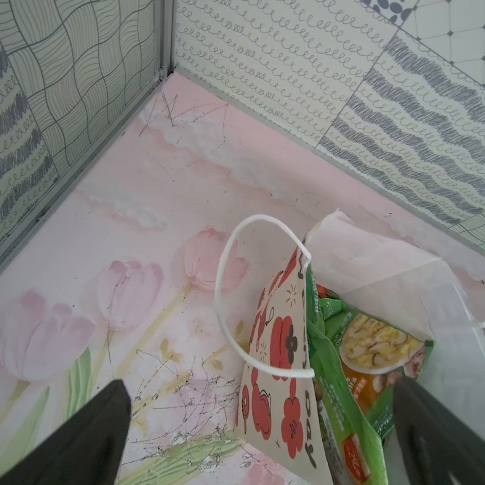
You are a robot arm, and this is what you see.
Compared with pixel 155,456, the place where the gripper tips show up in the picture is higher.
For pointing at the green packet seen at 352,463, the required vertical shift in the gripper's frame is down.
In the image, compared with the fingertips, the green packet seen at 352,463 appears lower.
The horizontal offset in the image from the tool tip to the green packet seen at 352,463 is 62 mm to the right.
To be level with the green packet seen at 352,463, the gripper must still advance 40 mm.
